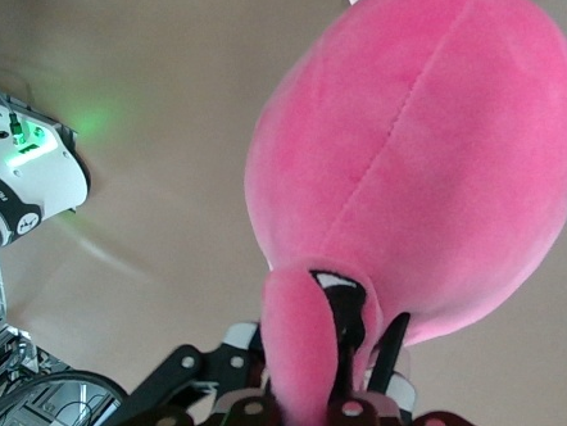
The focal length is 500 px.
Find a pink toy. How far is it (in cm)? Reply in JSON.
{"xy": [412, 167], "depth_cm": 17.6}
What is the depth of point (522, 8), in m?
0.213
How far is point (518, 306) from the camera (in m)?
0.629
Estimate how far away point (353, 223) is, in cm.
16.8
